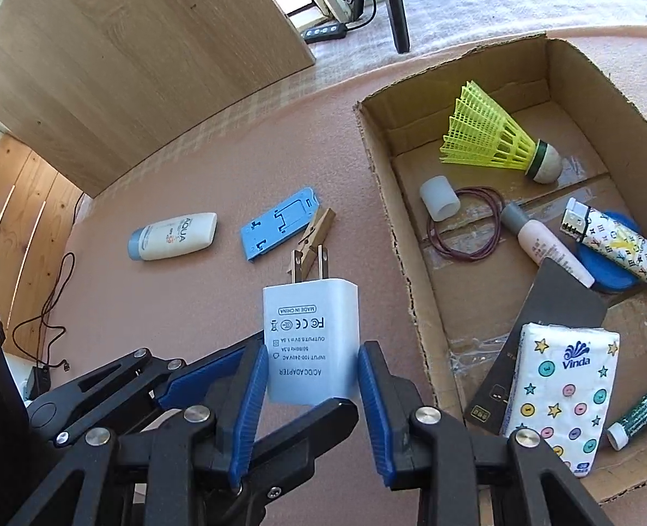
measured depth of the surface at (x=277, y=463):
8.4 cm
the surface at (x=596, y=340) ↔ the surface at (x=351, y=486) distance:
16.8 cm
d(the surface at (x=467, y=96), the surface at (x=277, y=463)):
20.7 cm
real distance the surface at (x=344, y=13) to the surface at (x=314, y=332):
44.3 cm
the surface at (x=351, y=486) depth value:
18.3 cm
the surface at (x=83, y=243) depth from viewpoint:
53.3 cm
